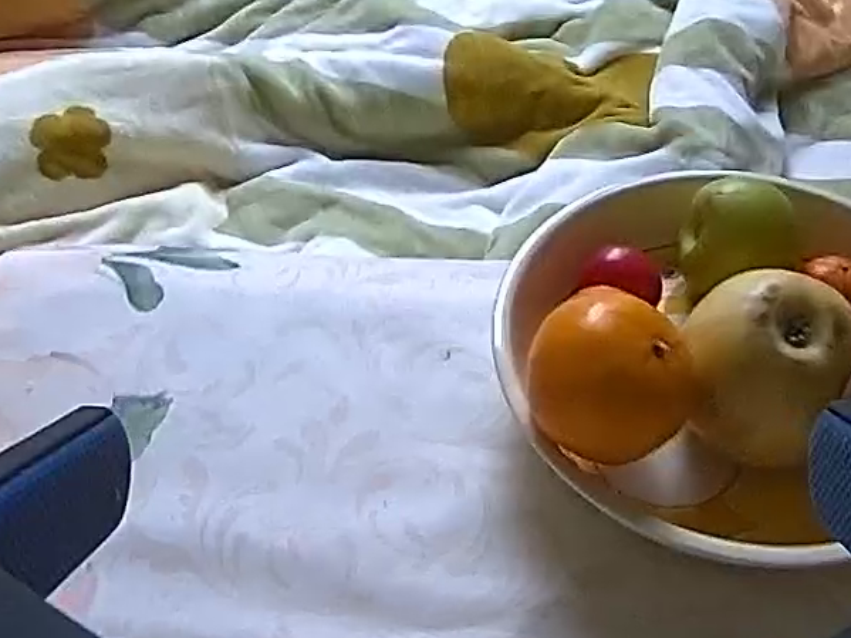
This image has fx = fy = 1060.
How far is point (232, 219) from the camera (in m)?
0.74
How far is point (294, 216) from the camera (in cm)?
74.6
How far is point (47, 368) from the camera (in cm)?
39.4
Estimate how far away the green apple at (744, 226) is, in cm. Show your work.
Physical size ~ 5.0 cm
Edge pixels: (678, 249), (795, 210)
Size in the image = sqrt((795 - 678)**2 + (249 - 210)**2) = 123 px
Depth = focal length * physical size / size in the image = 1060 * 5.0 / 123 = 43.1 cm
